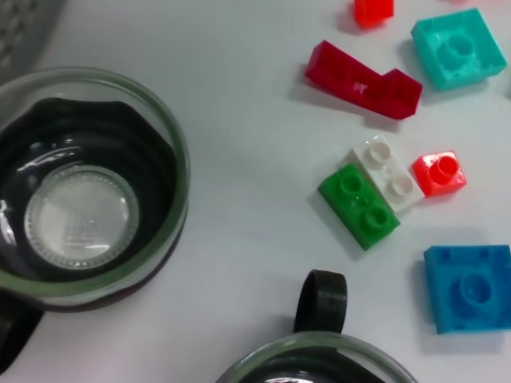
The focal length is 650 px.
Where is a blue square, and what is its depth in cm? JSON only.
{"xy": [471, 280], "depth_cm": 24.8}
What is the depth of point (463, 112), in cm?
28.9
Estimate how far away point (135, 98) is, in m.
0.220
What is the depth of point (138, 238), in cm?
24.1
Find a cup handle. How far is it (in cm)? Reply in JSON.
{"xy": [2, 328], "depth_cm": 20.1}
